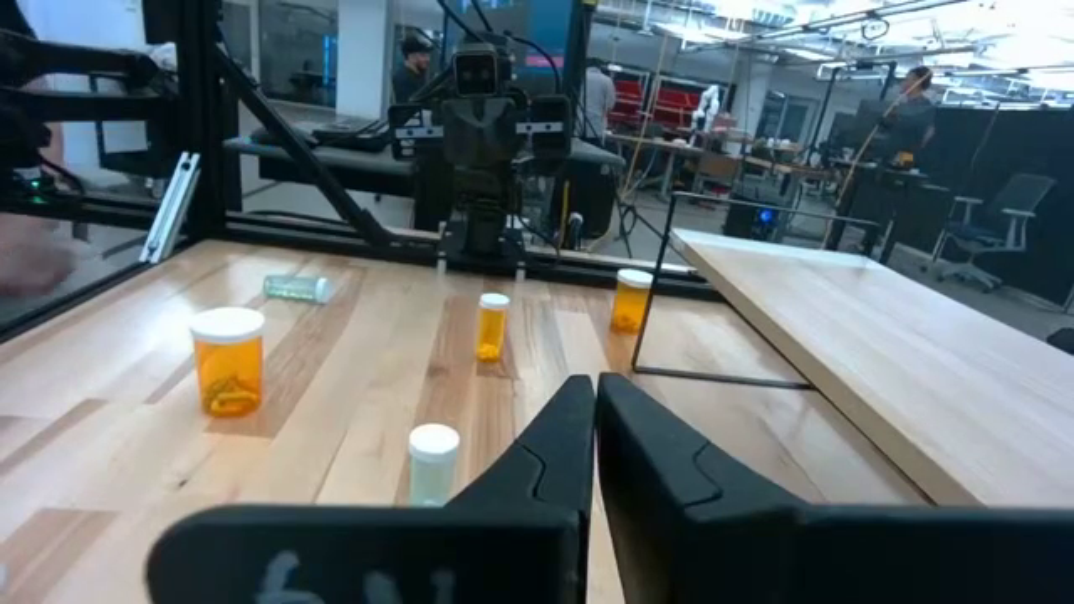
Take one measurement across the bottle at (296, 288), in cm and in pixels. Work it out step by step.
Actual size: about 7.2 cm
Opposite edges: (263, 287), (329, 290)
Size in the image = sqrt((329 - 263)^2 + (290 - 287)^2) = 66 px
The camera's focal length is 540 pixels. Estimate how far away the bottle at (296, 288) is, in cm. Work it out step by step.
Depth = focal length * actual size / size in the image = 540 * 7.2 / 66 = 58.9 cm
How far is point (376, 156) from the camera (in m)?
1.151
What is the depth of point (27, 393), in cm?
36.5
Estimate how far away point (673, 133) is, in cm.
448.3
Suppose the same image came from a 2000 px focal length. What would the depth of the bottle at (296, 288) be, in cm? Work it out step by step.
Depth = focal length * actual size / size in the image = 2000 * 7.2 / 66 = 218.2 cm
